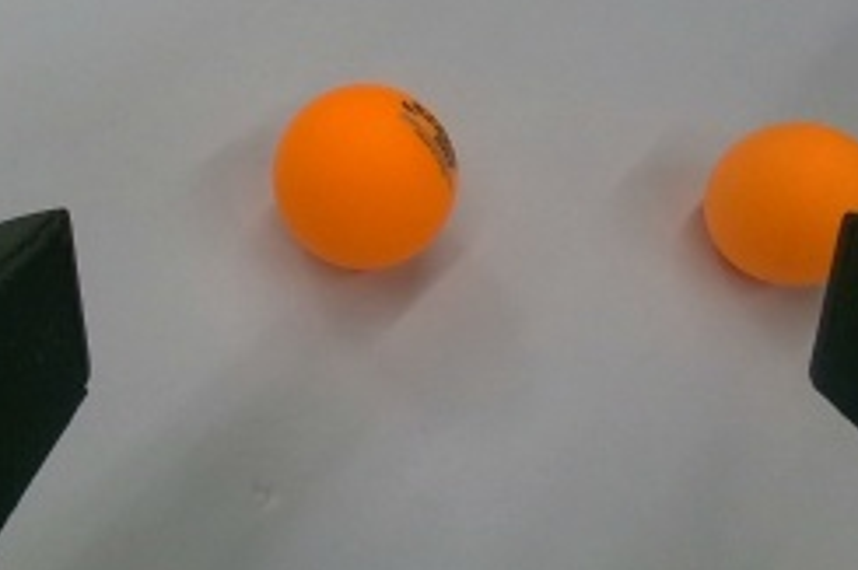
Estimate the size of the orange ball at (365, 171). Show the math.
Physical size ≈ 3.8 cm
Edge pixels: (365, 85), (365, 267)
Size in pixels = 267 - 85 = 182 px
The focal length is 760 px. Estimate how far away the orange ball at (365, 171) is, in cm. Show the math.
Distance = focal length · physical size / size in pixels = 760 · 3.8 / 182 = 15.9 cm
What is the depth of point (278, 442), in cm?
15.3
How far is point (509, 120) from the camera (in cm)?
21.2
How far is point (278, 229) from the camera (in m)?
0.179
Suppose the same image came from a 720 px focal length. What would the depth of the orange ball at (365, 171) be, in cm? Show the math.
Distance = focal length · physical size / size in pixels = 720 · 3.8 / 182 = 15.0 cm
